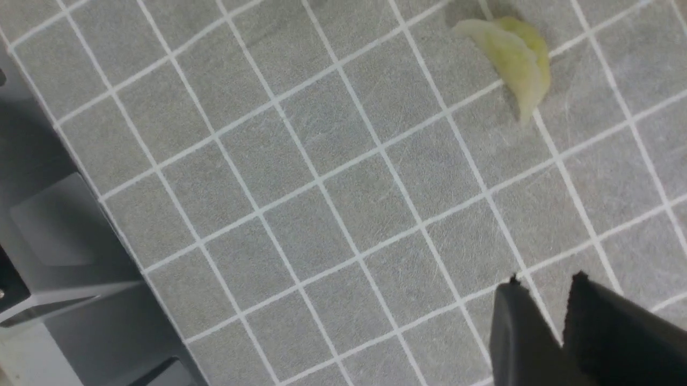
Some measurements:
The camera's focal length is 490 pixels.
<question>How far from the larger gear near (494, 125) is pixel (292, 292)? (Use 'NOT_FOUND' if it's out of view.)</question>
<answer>NOT_FOUND</answer>
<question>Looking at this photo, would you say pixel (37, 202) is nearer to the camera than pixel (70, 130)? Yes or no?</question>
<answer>no</answer>
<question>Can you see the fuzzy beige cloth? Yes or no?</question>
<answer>no</answer>
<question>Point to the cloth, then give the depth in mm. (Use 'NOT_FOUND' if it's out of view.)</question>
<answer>(520, 59), 228 mm</answer>
